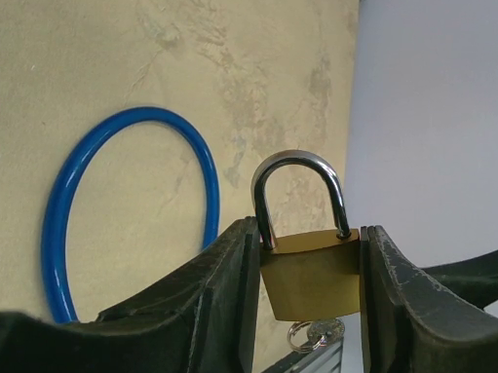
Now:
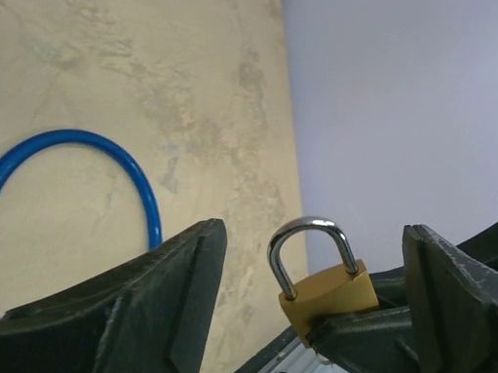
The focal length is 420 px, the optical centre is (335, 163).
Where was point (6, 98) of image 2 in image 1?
[112, 68]
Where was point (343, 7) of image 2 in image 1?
[418, 31]
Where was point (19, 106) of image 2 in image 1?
[121, 77]
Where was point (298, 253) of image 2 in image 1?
hidden
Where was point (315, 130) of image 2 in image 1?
[366, 148]
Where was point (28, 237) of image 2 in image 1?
[104, 208]
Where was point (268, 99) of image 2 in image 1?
[330, 109]
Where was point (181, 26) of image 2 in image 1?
[270, 24]
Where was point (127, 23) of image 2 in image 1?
[225, 13]
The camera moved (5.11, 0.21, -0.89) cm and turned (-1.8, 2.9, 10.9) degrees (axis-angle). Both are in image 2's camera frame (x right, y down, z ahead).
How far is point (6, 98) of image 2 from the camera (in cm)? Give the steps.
In image 1: (112, 68)
Lens distortion: small
With the camera's turn undone = (112, 68) rotated by (1.8, -2.9, -10.9) degrees = (67, 99)
Disparity in x = 67 - 6 = 61 px
Pixels from centre = 67 - 335 = -268 px
Depth = (focal length * move right - pixels from centre * move ahead) / disparity = (420 * 5.11 - (-268) * (-0.89)) / 61 = (2146.2 - 238.52) / 61 = 1907.68 / 61 = 31.3 cm
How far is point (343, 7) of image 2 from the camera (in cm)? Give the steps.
In image 1: (418, 31)
Lens distortion: small
With the camera's turn undone = (418, 31) rotated by (1.8, -2.9, -10.9) degrees = (369, 6)
Disparity in x = 369 - 343 = 26 px
Pixels from centre = 369 - 335 = 34 px
Depth = (focal length * move right - pixels from centre * move ahead) / disparity = (420 * 5.11 - 34 * (-0.89)) / 26 = (2146.2 - (-30.26)) / 26 = 2176.46 / 26 = 83.7 cm
